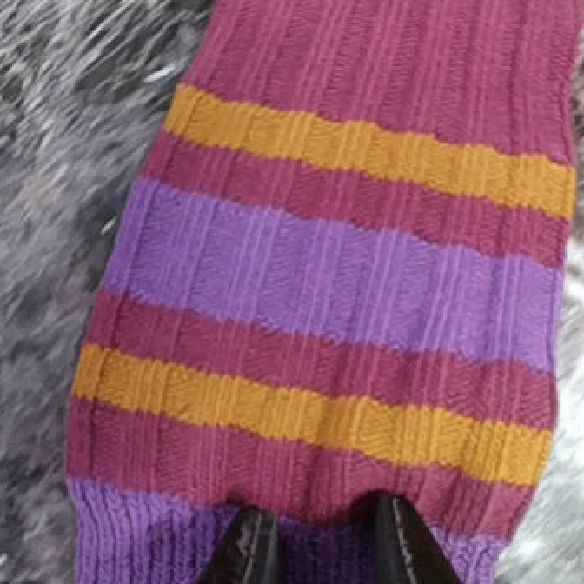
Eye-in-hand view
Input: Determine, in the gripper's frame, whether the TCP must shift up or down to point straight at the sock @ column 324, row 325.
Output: Up.
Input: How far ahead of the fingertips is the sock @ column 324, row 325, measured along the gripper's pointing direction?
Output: Approx. 24 millimeters.
